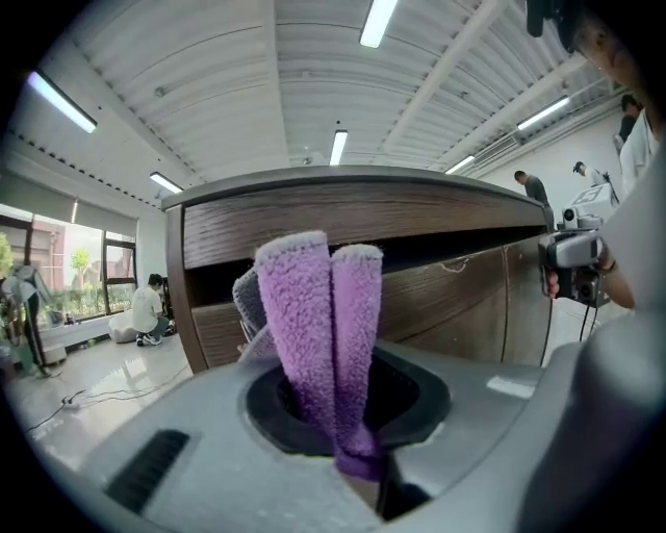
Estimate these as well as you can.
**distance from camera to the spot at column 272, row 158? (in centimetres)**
260.4 centimetres.

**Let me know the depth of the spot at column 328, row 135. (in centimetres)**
231.2 centimetres.

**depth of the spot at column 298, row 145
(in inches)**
95.2 inches.

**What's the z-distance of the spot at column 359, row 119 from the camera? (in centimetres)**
200.2 centimetres.

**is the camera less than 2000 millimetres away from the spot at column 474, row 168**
No.

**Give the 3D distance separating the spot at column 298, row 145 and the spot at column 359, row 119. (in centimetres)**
115.8 centimetres.

